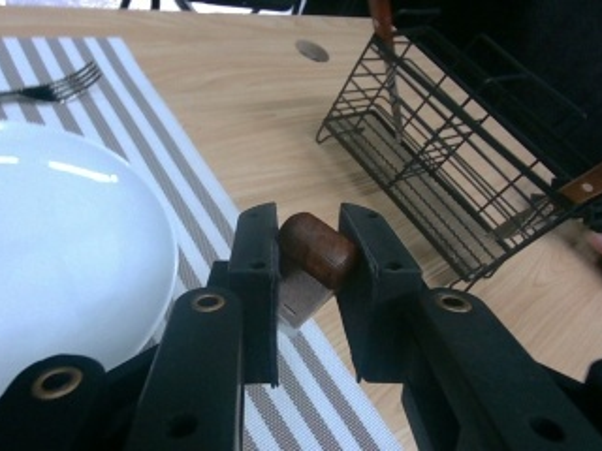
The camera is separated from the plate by twenty-five centimetres.
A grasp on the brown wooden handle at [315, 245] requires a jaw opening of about one centimetre.
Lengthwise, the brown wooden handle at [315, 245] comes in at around two centimetres.
